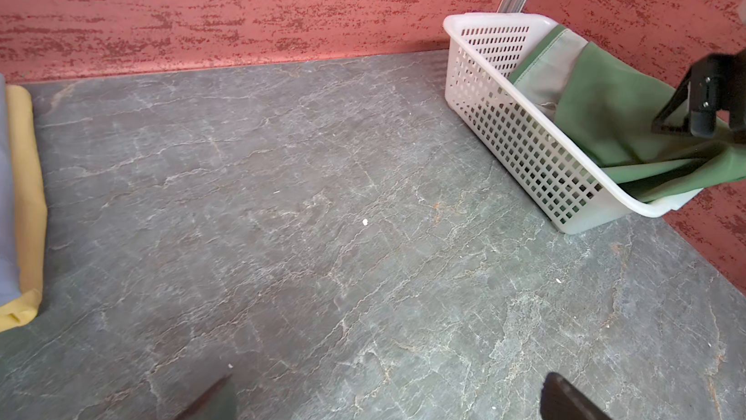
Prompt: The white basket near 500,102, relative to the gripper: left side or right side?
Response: right

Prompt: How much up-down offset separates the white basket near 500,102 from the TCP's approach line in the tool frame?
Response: up by 1.3 inches

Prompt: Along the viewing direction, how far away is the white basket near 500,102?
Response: 15.5 inches

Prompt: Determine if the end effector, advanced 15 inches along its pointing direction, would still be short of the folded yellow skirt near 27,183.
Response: no

